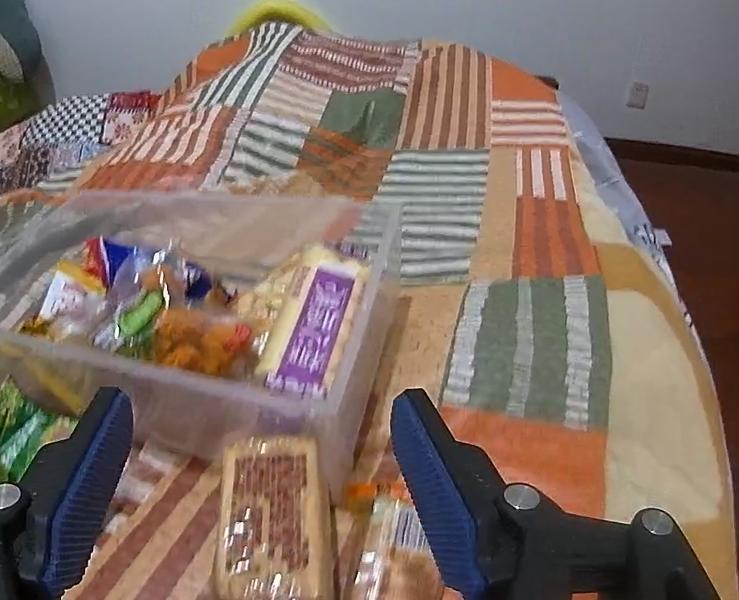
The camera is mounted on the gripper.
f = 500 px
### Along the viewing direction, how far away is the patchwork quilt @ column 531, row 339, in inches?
11.4

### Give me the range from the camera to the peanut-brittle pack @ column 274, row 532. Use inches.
6.2

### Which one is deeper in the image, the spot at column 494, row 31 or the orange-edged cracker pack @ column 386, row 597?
spot at column 494, row 31

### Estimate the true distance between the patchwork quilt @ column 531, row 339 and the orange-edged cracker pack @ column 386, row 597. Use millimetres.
173

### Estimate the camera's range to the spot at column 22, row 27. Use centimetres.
120.1

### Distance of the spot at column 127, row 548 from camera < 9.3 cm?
No

